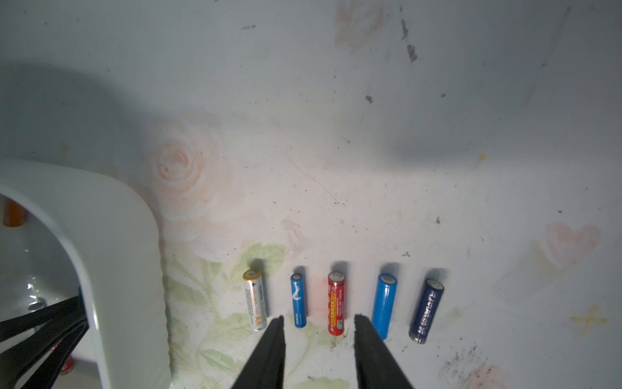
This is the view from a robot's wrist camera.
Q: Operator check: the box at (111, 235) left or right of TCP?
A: left
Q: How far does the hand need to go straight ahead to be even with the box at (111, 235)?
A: 4.5 cm
